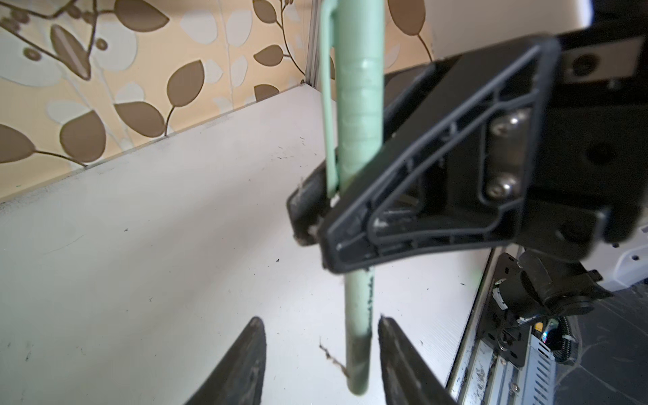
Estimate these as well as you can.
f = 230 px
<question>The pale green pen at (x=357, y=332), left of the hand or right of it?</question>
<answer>Right</answer>
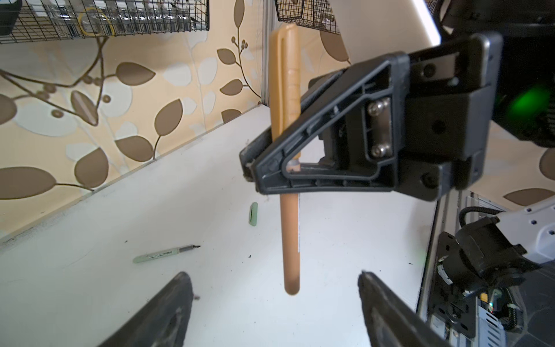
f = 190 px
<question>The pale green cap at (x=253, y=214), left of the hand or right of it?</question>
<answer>Left</answer>
